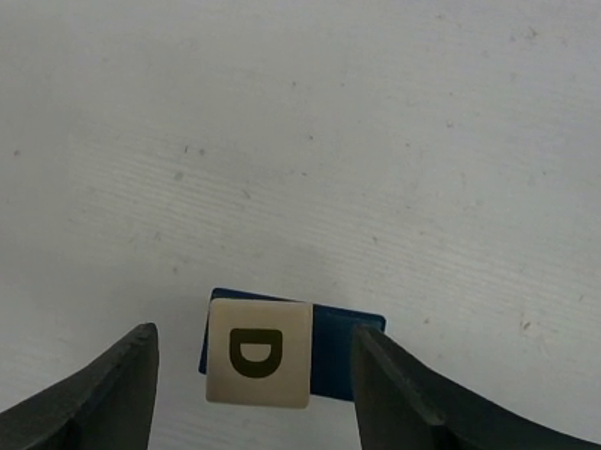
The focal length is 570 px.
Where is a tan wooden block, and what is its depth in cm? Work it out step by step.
Pixel: (258, 359)
Endpoints: (207, 350), (310, 355)
Size in pixels = √((310 - 207)² + (355 - 350)²) = 103 px
Real size ≈ 2.9 cm
Depth = focal length · real size / size in pixels = 570 · 2.9 / 103 = 16.0 cm
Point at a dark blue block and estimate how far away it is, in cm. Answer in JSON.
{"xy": [332, 347], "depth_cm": 18.0}
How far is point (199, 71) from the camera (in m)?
0.280
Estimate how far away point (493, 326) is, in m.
0.253
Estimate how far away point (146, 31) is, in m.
0.287
